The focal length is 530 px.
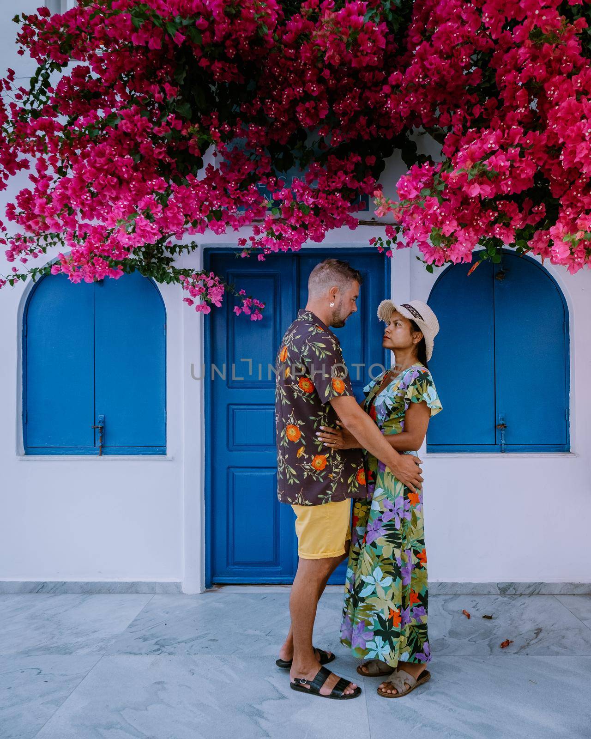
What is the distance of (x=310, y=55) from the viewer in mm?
2771

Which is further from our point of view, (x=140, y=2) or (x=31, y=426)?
(x=31, y=426)

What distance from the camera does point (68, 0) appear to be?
3730mm

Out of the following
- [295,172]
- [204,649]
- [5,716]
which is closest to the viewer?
[5,716]

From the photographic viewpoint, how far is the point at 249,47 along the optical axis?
9.15 ft

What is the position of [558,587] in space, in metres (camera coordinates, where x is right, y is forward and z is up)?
(1.75, 3.53, -1.44)

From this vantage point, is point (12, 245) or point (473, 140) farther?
point (12, 245)

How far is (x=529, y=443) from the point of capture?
3641 mm

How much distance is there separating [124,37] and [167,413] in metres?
2.17

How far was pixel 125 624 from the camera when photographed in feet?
10.3

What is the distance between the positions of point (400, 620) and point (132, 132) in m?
2.73

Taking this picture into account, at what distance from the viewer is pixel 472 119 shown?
2676 mm

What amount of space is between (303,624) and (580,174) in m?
2.27

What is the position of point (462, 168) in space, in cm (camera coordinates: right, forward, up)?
(69, 219, 83)

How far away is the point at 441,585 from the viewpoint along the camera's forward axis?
3.54 m

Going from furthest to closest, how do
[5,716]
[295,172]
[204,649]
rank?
[295,172] → [204,649] → [5,716]

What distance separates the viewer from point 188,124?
9.39 feet

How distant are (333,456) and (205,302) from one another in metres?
1.66

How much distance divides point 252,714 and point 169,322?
2.36 metres

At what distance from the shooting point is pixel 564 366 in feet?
12.0

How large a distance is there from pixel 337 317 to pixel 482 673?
1.86 m

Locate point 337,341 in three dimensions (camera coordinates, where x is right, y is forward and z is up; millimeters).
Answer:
(188, 2369, 124)
